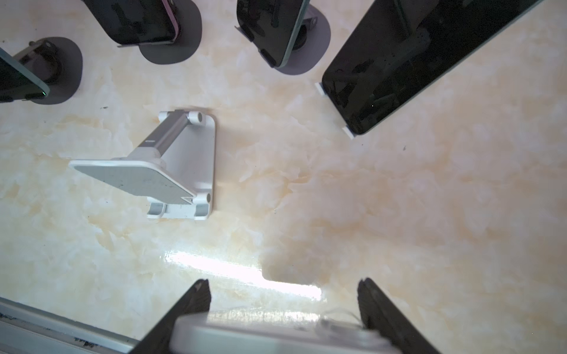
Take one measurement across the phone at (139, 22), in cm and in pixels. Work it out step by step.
Physical size ≈ 7.4 cm
Opposite edges: (99, 22), (177, 22)
Size in the image = 177 − 99 = 78 px
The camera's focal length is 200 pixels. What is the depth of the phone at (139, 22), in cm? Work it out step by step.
Distance = focal length × physical size / size in the image = 200 × 7.4 / 78 = 19.0 cm
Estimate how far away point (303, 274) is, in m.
0.213
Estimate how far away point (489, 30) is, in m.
0.112
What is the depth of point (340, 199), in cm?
21.7
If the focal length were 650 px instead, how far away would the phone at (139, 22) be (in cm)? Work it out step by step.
Distance = focal length × physical size / size in the image = 650 × 7.4 / 78 = 61.7 cm
